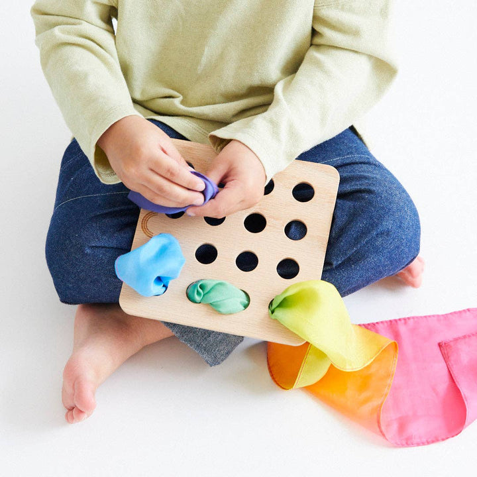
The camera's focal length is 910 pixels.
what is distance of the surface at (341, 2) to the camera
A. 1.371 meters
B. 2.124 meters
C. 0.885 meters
C.
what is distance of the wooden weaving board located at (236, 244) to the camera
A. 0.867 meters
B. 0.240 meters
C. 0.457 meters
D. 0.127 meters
A.
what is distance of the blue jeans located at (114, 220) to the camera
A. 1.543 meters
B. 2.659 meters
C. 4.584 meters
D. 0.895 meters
D.
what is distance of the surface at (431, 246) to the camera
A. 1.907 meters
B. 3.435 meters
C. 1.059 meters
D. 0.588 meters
C.
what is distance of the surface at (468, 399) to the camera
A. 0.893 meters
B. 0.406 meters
A.
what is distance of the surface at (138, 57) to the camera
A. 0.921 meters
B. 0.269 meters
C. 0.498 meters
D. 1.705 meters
A.
